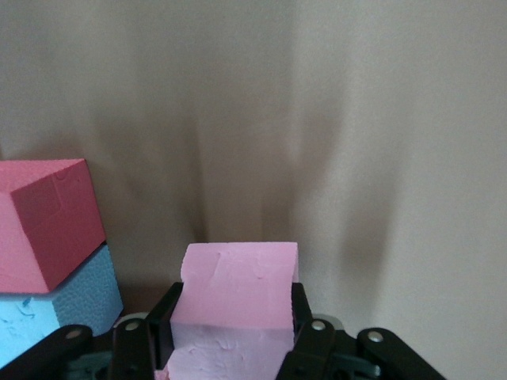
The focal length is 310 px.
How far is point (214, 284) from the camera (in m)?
0.146
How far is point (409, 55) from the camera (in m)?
0.160
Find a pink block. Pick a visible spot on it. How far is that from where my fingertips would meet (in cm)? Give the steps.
Where the fingertips would meet: pixel (236, 309), depth ≈ 16.4 cm
Pink block: pixel (51, 229), depth ≈ 16.6 cm
Ahead = object depth - fingertip depth = 16.6 - 16.4 = 0.2 cm
Right of the fingertips ≈ -10.1 cm
Down from the fingertips ≈ -4.3 cm
Straight-line distance = sqrt(ahead^2 + right^2 + down^2) = sqrt(0.2^2 + (-10.1)^2 + (-4.3)^2) = 11.0 cm
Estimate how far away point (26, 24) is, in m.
0.167
